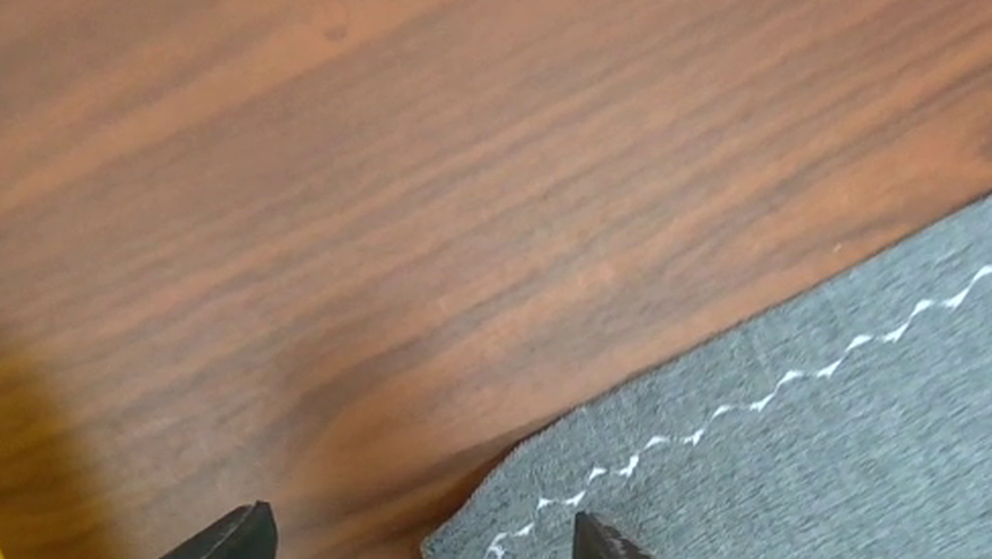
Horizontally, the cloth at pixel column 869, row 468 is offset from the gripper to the right.
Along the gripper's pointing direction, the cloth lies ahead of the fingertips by 2.1 inches.
